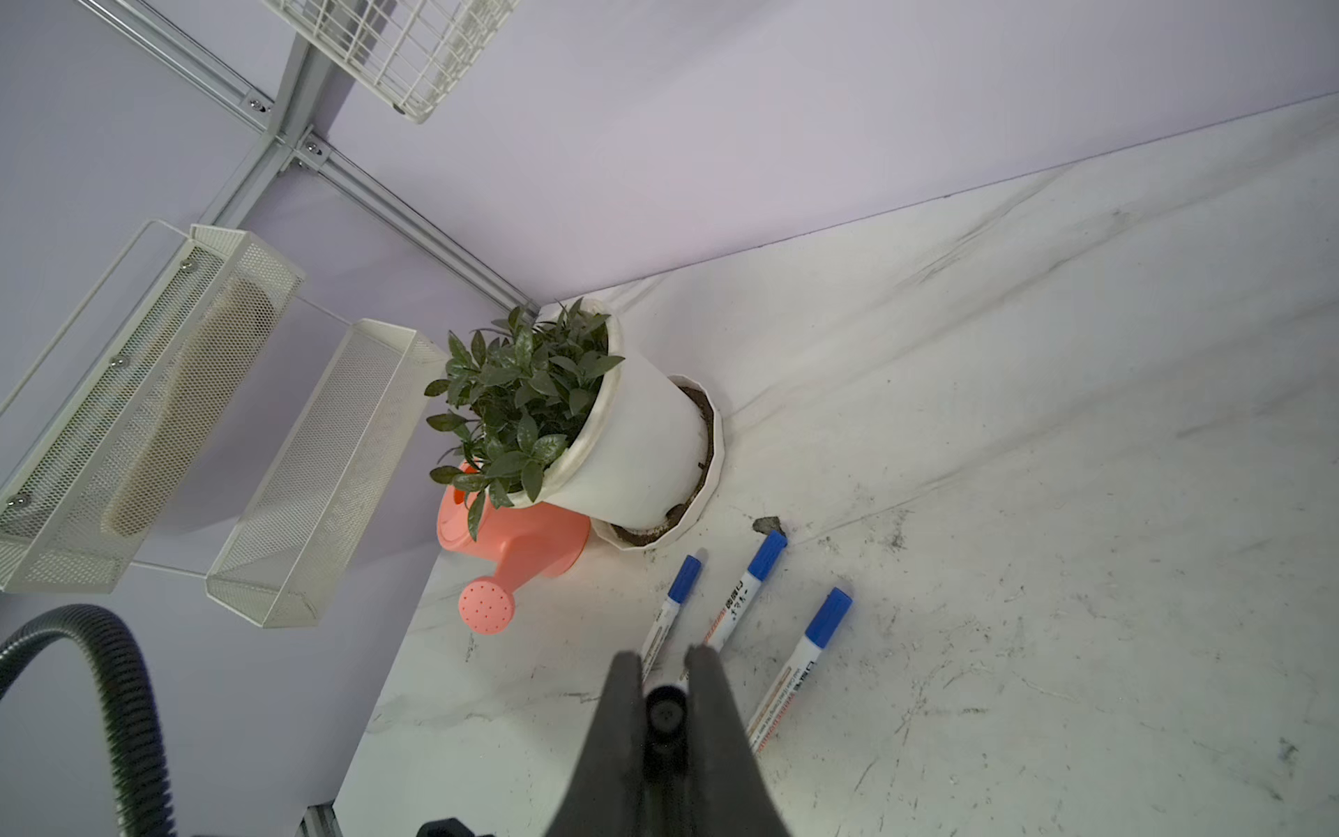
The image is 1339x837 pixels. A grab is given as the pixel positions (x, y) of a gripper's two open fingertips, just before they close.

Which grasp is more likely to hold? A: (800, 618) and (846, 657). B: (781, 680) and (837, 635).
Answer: A

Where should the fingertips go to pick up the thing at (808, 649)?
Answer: [[783, 647], [824, 690]]

